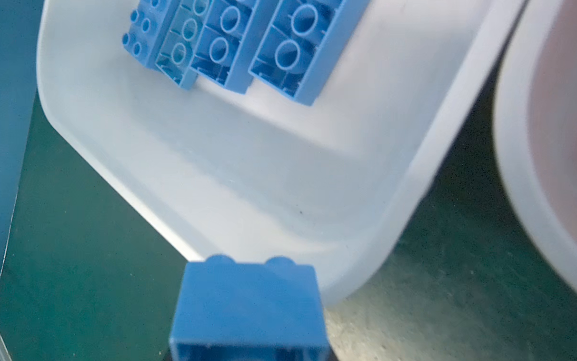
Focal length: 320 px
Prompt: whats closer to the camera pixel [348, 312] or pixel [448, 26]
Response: pixel [448, 26]

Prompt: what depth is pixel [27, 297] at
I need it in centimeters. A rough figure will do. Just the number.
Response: 33

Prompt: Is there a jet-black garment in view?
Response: No.

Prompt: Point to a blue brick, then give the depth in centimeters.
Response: [248, 321], 7 cm

